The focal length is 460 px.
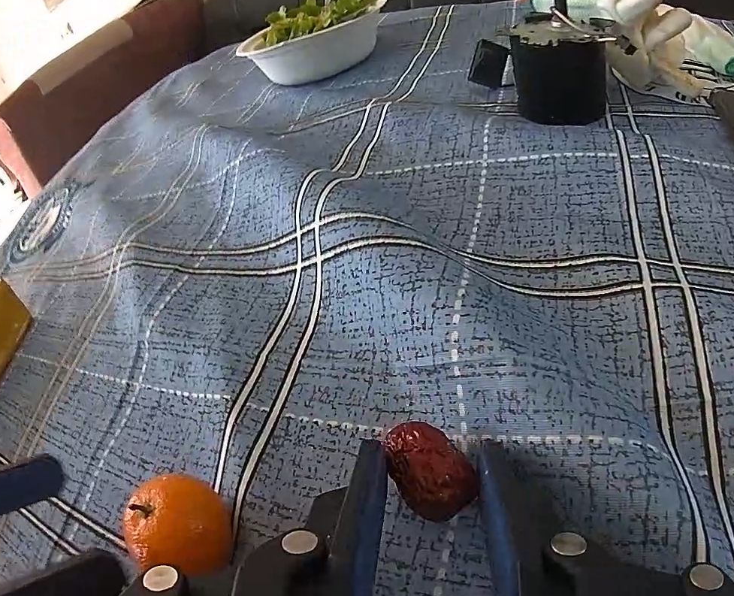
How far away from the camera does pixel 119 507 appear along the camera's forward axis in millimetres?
156

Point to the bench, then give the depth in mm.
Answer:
(584, 266), 164 mm

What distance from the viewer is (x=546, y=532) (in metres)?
0.07

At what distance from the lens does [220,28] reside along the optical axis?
1406mm

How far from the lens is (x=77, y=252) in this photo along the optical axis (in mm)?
322

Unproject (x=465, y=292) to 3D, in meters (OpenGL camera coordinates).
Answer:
(0.032, 0.002, -0.148)

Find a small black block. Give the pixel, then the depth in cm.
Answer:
[488, 65], 28.0 cm

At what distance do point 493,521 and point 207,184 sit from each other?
0.29 meters

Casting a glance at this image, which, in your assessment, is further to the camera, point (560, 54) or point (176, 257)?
point (176, 257)

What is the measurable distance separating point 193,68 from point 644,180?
2.048 ft

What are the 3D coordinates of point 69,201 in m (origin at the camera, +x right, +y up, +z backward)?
(-0.318, 0.107, -0.410)

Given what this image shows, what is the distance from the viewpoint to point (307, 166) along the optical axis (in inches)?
9.48

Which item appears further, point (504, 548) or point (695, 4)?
point (695, 4)

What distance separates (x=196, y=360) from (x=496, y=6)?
0.46m

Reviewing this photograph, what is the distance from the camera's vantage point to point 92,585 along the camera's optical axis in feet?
0.31

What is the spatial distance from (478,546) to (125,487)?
142 millimetres

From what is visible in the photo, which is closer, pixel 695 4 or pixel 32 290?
pixel 32 290

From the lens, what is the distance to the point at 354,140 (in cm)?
27.8

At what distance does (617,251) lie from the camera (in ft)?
0.53
